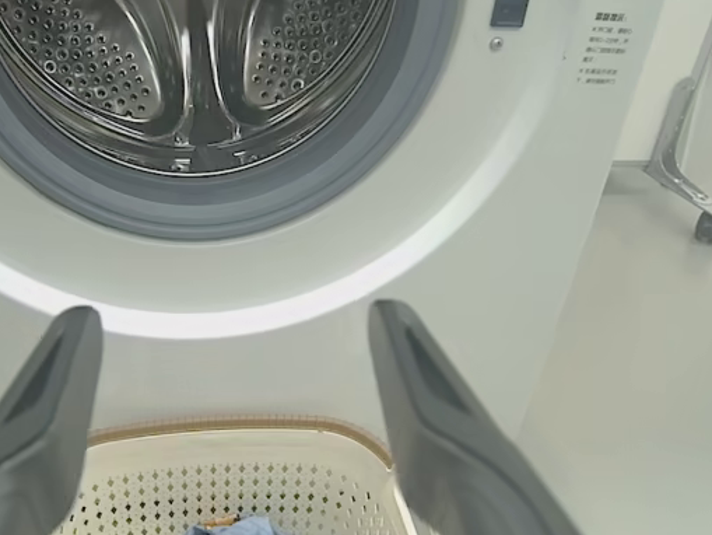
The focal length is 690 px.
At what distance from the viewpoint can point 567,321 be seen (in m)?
0.995

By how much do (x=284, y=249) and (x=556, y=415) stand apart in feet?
1.511

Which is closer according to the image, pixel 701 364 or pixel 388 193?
pixel 388 193

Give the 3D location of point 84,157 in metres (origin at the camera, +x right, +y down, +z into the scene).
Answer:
(-0.188, -0.076, 0.455)

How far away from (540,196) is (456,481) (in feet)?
1.501

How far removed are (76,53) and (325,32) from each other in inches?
6.57

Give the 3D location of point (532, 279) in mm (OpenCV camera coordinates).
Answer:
(131, 9, 558)

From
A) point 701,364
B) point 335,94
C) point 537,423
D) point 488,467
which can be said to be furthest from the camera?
point 701,364

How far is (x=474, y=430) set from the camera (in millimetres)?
88

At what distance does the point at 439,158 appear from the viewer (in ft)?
1.665

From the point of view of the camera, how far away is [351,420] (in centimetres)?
59.8

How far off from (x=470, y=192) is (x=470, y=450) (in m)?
0.443

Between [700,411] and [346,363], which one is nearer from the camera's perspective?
[346,363]

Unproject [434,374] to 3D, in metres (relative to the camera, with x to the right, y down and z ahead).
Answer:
(0.010, 0.014, 0.095)

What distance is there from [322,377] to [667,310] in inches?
26.49

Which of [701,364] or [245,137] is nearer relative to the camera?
[245,137]

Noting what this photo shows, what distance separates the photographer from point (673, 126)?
4.261 ft

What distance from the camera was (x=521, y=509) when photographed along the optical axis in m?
0.079

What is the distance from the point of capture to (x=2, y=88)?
408 millimetres

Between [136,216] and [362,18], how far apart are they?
205mm

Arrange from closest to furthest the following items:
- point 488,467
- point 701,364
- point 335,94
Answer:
1. point 488,467
2. point 335,94
3. point 701,364

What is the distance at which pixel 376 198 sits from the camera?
0.513 metres

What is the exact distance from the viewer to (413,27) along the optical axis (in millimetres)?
449
